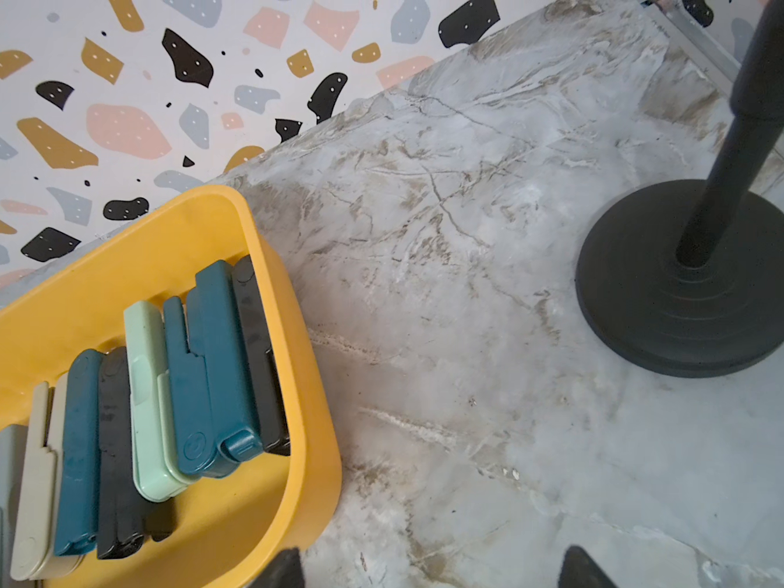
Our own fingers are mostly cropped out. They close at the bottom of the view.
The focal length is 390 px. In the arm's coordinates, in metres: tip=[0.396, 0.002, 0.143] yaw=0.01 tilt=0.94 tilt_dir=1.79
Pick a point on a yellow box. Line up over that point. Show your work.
Yellow box: pixel (255, 513)
Where the gripper would land: (502, 559)
Offset right in the picture ≈ -0.155 m
Offset up in the picture ≈ 0.024 m
Picture right, in the arm's axes = (cos(yaw), sin(yaw)) = (cos(0.01), sin(0.01)) = (1.000, 0.010)
Picture up, in the arm's axes = (-sin(yaw), cos(yaw)) = (-0.010, 1.000)
Move = offset right × picture right + offset up × picture up = -0.155 × (1.000, 0.010) + 0.024 × (-0.010, 1.000) = (-0.155, 0.022) m
Target = tip + move = (0.396, 0.002) + (-0.155, 0.022) = (0.241, 0.024) m
Length of the move = √((-0.155)² + 0.022²) = 0.157 m
Already lined up (within 0.02 m)? 0.157 ≥ 0.02, so no
